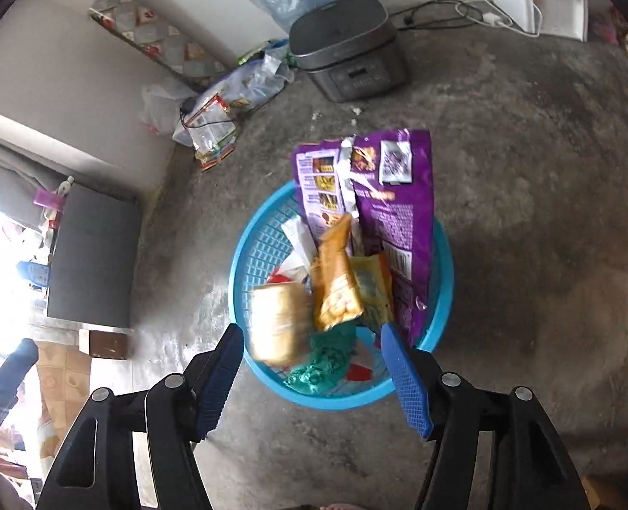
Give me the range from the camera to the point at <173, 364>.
Roughly 68.2 centimetres

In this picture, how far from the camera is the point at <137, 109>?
Roughly 82.6 centimetres

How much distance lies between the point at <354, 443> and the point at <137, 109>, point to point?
Roughly 136.2 centimetres

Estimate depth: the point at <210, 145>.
Roughly 78.5 centimetres

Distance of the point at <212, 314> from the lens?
Roughly 63.0 centimetres

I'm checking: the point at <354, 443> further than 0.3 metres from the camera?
Yes

